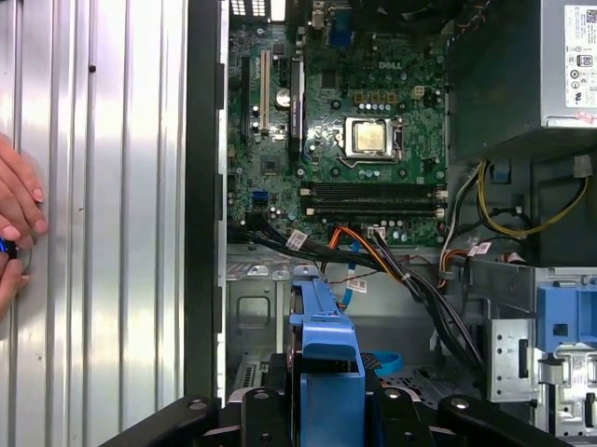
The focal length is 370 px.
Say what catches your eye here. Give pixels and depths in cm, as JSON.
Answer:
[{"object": "blue rail", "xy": [321, 341], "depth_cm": 11.9}]

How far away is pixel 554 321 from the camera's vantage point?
261mm

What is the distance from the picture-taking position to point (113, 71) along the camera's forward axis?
420 mm

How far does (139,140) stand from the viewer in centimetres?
42.0

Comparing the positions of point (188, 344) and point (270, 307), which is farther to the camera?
point (270, 307)

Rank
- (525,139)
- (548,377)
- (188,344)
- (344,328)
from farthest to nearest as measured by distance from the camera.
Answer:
(525,139) → (548,377) → (188,344) → (344,328)

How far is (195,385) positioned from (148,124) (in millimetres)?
303

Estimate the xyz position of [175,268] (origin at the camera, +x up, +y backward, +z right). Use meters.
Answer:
(-0.045, -0.418, -0.137)

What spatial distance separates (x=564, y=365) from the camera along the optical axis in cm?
27.0

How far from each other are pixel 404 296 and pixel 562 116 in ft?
0.78

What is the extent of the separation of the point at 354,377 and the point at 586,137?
316mm

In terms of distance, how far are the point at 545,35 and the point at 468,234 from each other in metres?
0.21

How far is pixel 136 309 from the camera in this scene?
0.41 metres

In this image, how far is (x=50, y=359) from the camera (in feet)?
1.34

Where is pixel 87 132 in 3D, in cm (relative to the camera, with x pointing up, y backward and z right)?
(11.0, -41.7, -23.9)

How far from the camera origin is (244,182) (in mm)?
404

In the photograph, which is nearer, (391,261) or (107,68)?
(391,261)

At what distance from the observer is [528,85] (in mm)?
289
